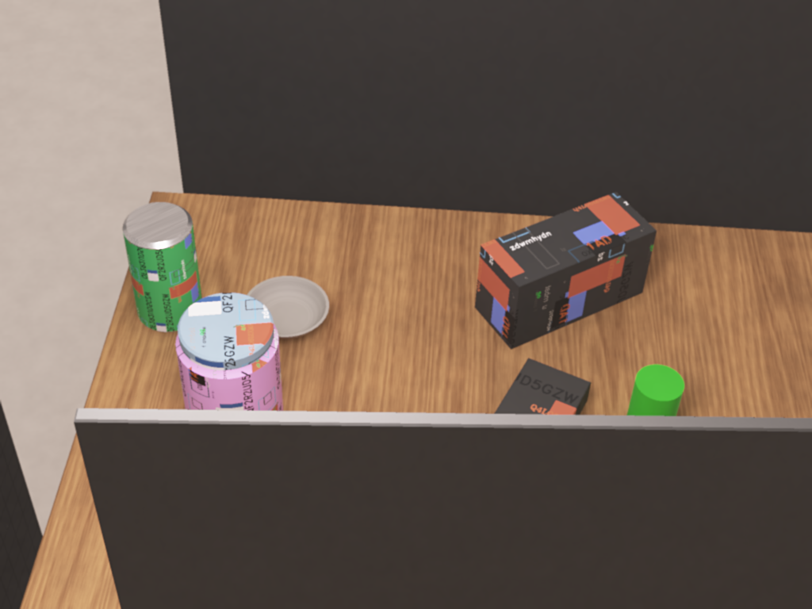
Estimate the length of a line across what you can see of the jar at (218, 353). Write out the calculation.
True size ≈ 8.5 cm
Edges: (177, 356), (278, 350)
Size in pixels = √((278 − 177)² + (356 − 350)²) = 101 px
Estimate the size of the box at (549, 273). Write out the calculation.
True size ≈ 19.5 cm
Edges: (475, 306), (654, 229)
Size in pixels = √((654 − 475)² + (306 − 229)²) = 195 px
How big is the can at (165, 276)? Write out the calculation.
True size ≈ 13.1 cm
Edges: (153, 203), (175, 330)
Size in pixels = √((175 − 153)² + (330 − 203)²) = 129 px
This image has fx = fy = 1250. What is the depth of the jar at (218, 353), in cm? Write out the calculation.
Distance = focal length × true size ÷ size in pixels = 1250 × 8.5 ÷ 101 = 105.2 cm
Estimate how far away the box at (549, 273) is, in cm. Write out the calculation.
Distance = focal length × true size ÷ size in pixels = 1250 × 19.5 ÷ 195 = 125.0 cm
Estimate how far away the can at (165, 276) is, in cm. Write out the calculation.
Distance = focal length × true size ÷ size in pixels = 1250 × 13.1 ÷ 129 = 126.9 cm
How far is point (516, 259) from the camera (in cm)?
121.7
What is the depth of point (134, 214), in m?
1.199
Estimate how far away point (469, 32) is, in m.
1.428
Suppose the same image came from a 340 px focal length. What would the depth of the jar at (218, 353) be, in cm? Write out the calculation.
Distance = focal length × true size ÷ size in pixels = 340 × 8.5 ÷ 101 = 28.6 cm
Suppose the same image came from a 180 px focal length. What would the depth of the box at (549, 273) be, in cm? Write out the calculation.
Distance = focal length × true size ÷ size in pixels = 180 × 19.5 ÷ 195 = 18.0 cm
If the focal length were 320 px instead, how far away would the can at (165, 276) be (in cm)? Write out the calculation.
Distance = focal length × true size ÷ size in pixels = 320 × 13.1 ÷ 129 = 32.5 cm
